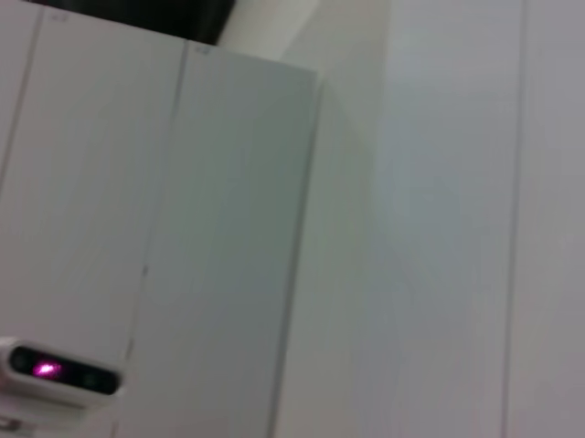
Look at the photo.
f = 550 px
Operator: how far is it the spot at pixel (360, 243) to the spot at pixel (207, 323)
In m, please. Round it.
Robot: 0.5 m
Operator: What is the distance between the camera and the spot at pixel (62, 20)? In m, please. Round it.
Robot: 1.4 m
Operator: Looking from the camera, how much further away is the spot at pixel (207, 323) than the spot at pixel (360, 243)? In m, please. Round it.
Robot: 0.3 m
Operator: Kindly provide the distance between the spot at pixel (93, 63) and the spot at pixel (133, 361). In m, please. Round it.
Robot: 0.7 m
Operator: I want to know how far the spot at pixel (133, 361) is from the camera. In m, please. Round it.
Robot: 1.3 m
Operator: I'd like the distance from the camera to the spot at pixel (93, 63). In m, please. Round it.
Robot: 1.4 m
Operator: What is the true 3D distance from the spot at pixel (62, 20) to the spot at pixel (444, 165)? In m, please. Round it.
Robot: 1.0 m
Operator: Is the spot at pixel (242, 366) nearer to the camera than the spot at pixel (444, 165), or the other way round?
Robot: the spot at pixel (444, 165)
